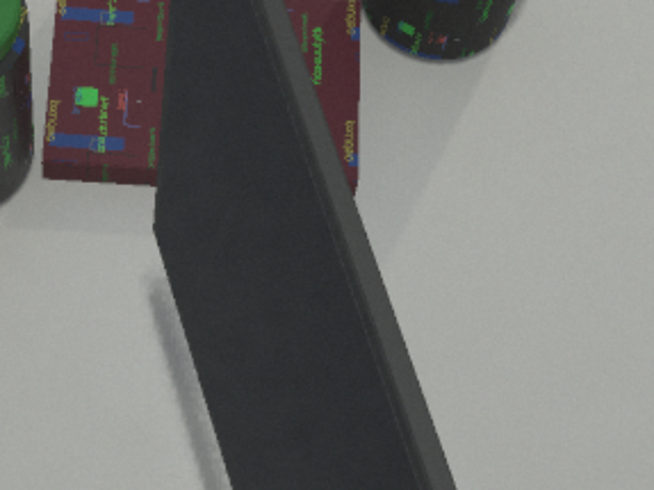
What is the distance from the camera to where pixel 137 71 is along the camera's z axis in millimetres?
1084

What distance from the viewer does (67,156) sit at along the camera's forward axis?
41.54 inches

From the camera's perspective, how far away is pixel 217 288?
0.82 meters

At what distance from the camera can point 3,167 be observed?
1023 mm

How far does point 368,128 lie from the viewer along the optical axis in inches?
43.57

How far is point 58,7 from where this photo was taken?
3.596 feet

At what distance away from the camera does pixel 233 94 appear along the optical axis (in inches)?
27.65
